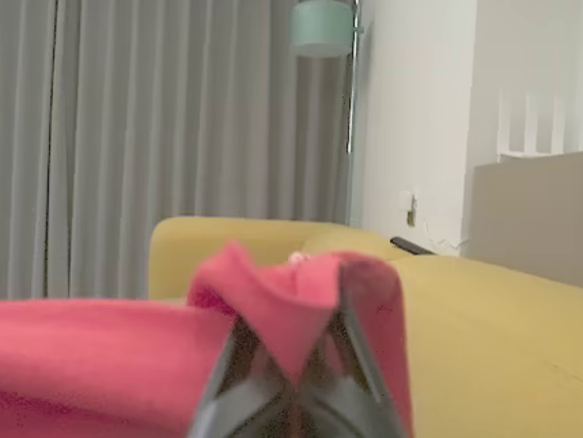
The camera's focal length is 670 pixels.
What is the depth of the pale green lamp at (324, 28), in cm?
291.3
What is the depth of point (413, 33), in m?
2.262
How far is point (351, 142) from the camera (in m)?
3.478
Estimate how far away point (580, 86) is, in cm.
165.7
